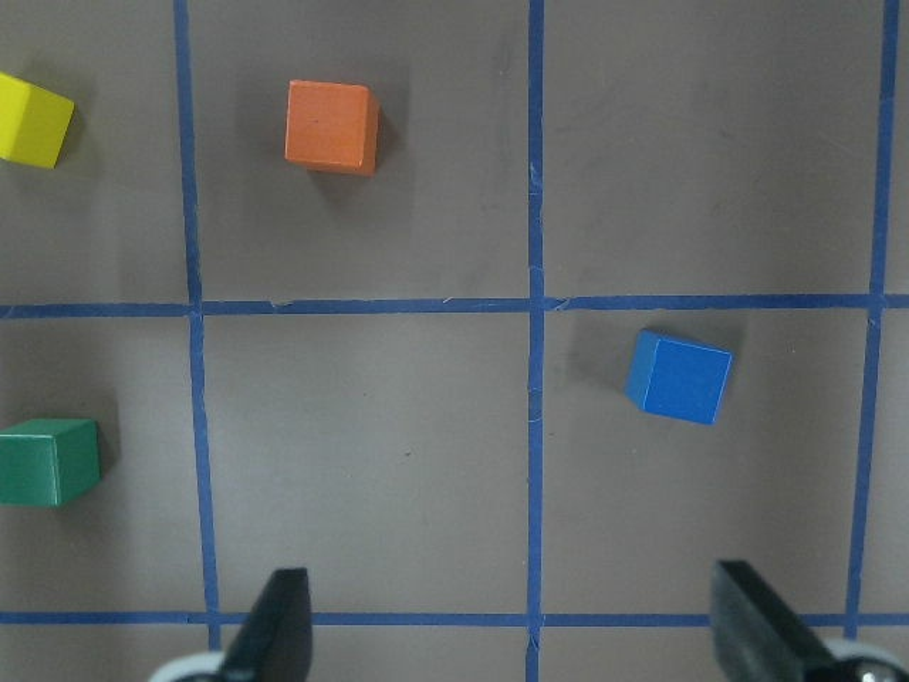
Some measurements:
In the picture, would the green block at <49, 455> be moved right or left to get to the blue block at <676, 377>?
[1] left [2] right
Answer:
[2] right
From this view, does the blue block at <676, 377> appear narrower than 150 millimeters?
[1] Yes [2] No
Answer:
[1] Yes
